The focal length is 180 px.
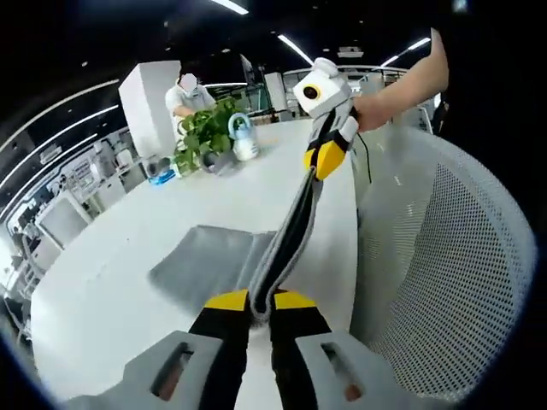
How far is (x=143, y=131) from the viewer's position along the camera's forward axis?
2.685 m

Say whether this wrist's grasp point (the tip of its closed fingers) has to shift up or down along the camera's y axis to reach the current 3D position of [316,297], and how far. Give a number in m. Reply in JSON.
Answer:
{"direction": "down", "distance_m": 0.070}

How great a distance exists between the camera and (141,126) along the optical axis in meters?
2.637

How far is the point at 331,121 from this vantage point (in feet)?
0.794

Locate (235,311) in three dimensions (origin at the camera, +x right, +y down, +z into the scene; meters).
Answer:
(-0.015, 0.051, 0.078)

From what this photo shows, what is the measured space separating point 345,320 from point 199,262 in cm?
26.0

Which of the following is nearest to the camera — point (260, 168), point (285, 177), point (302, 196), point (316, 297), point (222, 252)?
point (302, 196)

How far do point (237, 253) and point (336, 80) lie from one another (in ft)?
1.081

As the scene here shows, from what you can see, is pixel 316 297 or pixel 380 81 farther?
pixel 380 81

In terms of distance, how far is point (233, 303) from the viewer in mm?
86

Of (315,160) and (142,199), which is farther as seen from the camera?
(142,199)

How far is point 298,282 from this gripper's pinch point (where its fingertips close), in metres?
0.139

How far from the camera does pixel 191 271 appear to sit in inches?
11.57

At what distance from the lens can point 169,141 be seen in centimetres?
286.2

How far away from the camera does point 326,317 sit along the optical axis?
0.617ft

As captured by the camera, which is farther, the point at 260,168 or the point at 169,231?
the point at 260,168

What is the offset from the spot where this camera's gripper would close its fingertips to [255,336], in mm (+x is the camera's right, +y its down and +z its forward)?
(-10, 108, 59)

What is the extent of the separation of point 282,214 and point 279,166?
29.8 cm

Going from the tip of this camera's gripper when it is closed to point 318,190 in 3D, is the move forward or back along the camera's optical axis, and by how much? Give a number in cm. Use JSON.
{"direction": "forward", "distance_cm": 7.4}

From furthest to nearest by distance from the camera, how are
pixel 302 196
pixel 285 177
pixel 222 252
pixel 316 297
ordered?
pixel 285 177, pixel 222 252, pixel 316 297, pixel 302 196

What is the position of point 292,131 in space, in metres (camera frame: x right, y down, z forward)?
(0.179, -0.521, 1.146)

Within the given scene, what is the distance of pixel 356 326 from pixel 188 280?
269mm

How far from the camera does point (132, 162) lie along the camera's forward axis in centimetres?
234.1

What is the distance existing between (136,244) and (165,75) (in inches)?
146.39

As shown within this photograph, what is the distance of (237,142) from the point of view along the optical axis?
718mm

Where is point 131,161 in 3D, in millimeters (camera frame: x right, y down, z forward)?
(-2331, -808, 2411)

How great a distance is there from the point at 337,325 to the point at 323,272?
0.088 m
